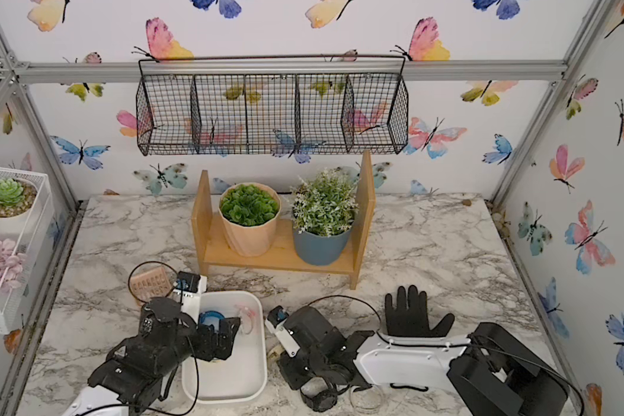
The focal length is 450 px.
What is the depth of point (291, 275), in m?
1.078
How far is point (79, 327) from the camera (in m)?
0.992
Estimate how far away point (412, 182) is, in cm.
124.7
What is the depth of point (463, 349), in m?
0.524
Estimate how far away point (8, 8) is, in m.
0.871
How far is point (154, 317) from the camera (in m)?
0.621
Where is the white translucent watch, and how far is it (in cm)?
(365, 401), 89.0 cm
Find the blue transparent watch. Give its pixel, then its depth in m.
(207, 317), 0.992 m
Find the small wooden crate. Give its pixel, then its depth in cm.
(156, 283), 105.8 cm
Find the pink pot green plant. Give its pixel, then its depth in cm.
(249, 211), 94.6 cm
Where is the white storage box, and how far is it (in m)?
(241, 377), 0.942 m
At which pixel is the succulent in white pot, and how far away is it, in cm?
(6, 202), 72.2 cm
